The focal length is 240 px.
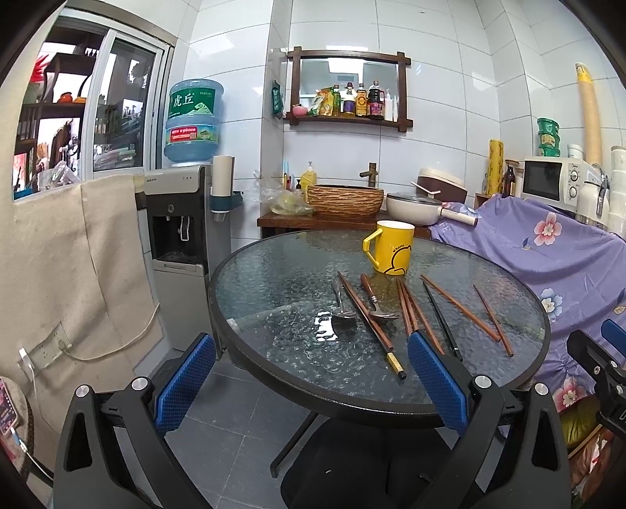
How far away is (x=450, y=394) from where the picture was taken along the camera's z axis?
0.211ft

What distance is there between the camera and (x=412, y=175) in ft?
4.415

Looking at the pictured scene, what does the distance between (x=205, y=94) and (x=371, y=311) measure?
1.046m

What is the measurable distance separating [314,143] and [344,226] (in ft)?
2.197

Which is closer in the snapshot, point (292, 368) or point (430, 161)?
point (292, 368)

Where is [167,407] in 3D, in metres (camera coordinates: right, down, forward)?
(-0.050, 0.049, 0.060)

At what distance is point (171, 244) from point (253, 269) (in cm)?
70.4

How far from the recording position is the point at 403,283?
45.9 centimetres

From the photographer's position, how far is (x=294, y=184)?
1430mm

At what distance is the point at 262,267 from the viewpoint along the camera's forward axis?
1.737ft

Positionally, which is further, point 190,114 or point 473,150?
point 473,150

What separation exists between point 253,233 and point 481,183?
1.499 m

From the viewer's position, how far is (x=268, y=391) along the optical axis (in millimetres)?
1002

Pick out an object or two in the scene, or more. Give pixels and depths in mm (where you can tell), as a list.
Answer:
- yellow mug [391,248]: 487 mm
- wooden-handled fork [374,297]: 393 mm
- round glass table [274,274]
- metal spoon [341,311]: 364 mm
- woven basin [344,199]: 1033 mm
- water dispenser [177,235]

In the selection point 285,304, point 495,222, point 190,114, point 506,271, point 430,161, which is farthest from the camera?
point 430,161

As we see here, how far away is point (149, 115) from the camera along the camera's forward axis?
79.2 cm

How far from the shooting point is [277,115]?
1.090 meters

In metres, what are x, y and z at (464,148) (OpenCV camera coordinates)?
(0.999, -0.758, 1.217)
